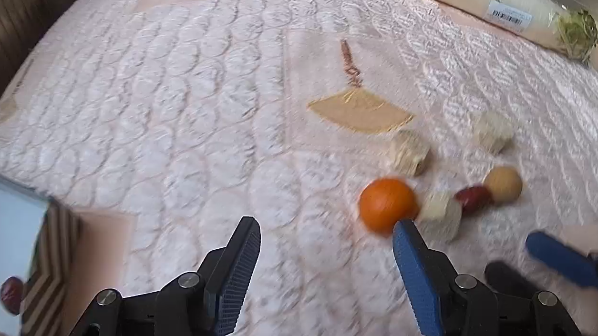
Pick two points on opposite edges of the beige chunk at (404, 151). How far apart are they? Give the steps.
Physical size ≈ 2.4 cm
Edges: (389, 147), (427, 158)
Size in pixels = √((427 − 389)² + (158 − 147)²) = 40 px
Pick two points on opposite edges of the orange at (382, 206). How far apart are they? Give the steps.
Physical size ≈ 3.0 cm
Edges: (362, 220), (410, 188)
Size in pixels = √((410 − 362)² + (220 − 188)²) = 58 px
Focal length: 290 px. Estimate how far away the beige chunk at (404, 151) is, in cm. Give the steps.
Distance from the camera = focal length × physical size ÷ size in pixels = 290 × 2.4 ÷ 40 = 17.4 cm
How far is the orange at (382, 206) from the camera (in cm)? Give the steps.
Distance from the camera = focal length × physical size ÷ size in pixels = 290 × 3.0 ÷ 58 = 15.0 cm
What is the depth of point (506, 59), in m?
0.275
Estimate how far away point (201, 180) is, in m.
0.167
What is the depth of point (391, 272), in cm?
14.9
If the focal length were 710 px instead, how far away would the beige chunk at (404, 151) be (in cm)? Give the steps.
Distance from the camera = focal length × physical size ÷ size in pixels = 710 × 2.4 ÷ 40 = 42.6 cm
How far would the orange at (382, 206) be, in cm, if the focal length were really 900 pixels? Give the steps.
Distance from the camera = focal length × physical size ÷ size in pixels = 900 × 3.0 ÷ 58 = 46.6 cm
